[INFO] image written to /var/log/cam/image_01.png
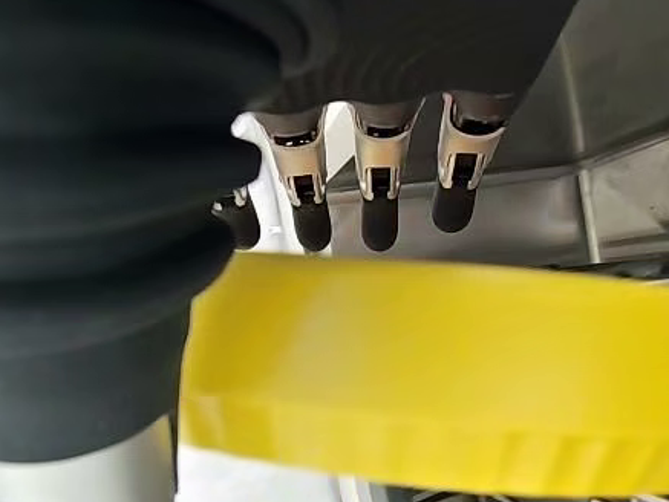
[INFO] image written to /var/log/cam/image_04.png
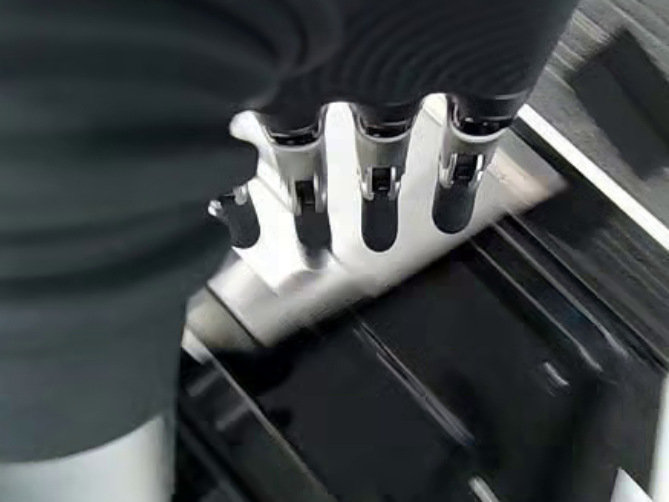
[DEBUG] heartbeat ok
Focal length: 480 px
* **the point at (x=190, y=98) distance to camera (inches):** 1.9
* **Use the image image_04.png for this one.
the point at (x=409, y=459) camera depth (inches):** 6.8
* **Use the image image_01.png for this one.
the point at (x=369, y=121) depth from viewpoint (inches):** 5.9
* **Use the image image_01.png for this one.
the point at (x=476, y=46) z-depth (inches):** 3.3
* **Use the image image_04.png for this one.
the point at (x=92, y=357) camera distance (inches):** 2.3
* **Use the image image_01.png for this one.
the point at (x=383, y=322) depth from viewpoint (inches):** 5.0
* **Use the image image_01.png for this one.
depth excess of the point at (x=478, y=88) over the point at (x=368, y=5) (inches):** 1.2
